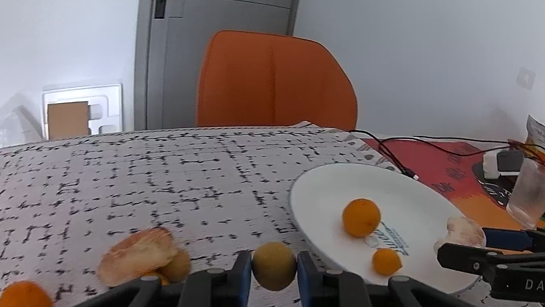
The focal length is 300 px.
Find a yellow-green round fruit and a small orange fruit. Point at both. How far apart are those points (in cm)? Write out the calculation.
Yellow-green round fruit: at (273, 260), depth ≈ 13.7 cm
Small orange fruit: at (361, 216), depth ≈ 27.8 cm
Offset in the image plane ≈ 8.2 cm
Depth offset = 27.8 - 13.7 = 14.1 cm
Distance = √(offset in the image plane² + depth offset²) = √(8.2² + 14.1²) = 16.3 cm
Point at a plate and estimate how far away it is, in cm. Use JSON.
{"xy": [416, 213], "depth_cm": 32.9}
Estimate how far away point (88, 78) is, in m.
1.29
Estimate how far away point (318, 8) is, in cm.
139.0
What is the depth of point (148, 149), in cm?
39.0
